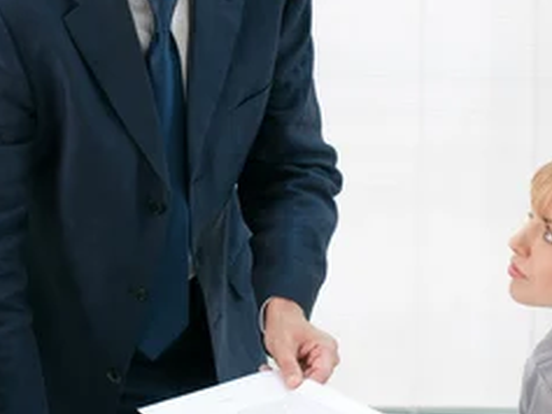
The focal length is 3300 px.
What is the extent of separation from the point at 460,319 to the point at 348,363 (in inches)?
12.1

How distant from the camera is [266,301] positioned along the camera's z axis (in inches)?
193

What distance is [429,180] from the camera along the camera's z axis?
26.9ft

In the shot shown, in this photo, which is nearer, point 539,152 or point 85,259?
point 85,259

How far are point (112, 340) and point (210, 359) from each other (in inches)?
10.3

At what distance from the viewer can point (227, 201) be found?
192 inches

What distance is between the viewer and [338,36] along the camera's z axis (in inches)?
323

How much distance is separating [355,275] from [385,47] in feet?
1.89

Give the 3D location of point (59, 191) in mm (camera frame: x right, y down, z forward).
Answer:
(-309, -22, 4708)

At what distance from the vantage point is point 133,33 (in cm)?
462

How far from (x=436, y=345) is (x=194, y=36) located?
357cm

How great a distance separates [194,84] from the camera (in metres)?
4.74

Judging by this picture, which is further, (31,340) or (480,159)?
(480,159)

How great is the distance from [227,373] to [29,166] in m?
0.42

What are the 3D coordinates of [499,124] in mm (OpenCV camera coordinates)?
(549, -203, 8112)

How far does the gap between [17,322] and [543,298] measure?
3.16ft

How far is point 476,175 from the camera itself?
8.16 metres

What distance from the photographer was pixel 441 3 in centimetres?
811

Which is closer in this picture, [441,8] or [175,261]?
[175,261]

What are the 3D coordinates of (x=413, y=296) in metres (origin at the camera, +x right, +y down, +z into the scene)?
(0.34, 0.22, 8.23)

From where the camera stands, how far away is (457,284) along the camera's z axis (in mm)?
8205
